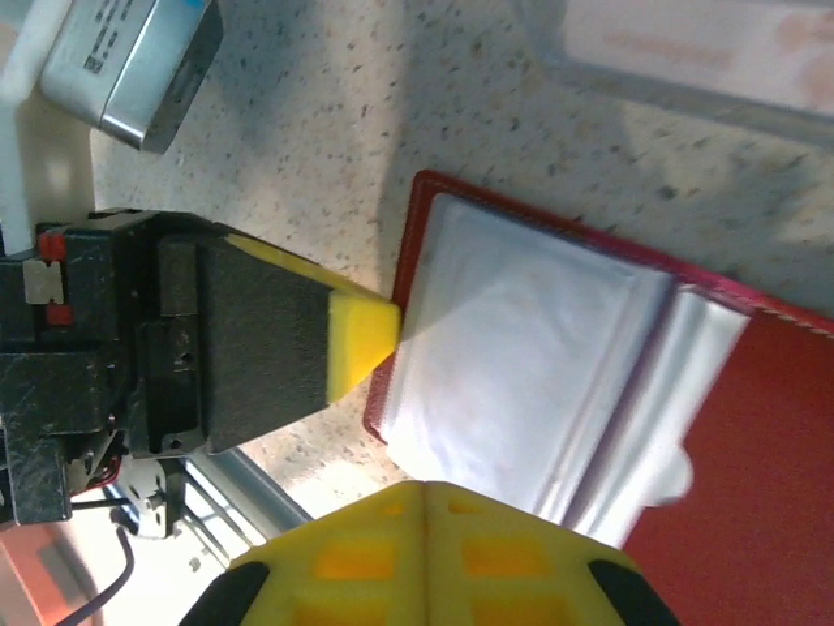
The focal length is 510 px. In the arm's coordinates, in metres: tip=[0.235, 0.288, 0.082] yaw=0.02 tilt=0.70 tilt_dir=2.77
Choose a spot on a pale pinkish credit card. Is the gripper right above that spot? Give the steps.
Pale pinkish credit card: at (678, 39)
Spot straight below the gripper: (560, 408)
Offset right in the image: about 0.020 m
Offset up in the image: about 0.091 m
Image right, in the arm's axes = (cos(yaw), sin(yaw)) = (cos(0.02), sin(0.02)) = (1.000, 0.020)
Image up, in the arm's axes = (-sin(yaw), cos(yaw)) = (-0.020, 1.000)
Move = offset right * image right + offset up * image up = 0.020 * (1.000, 0.020) + 0.091 * (-0.020, 1.000) = (0.018, 0.091) m
New position = tip + move = (0.235, 0.288) + (0.018, 0.091) = (0.253, 0.379) m
Length of the move = sqrt(0.018^2 + 0.091^2) = 0.093 m
Lined up (within 0.02 m)? 0.093 >= 0.02, so no
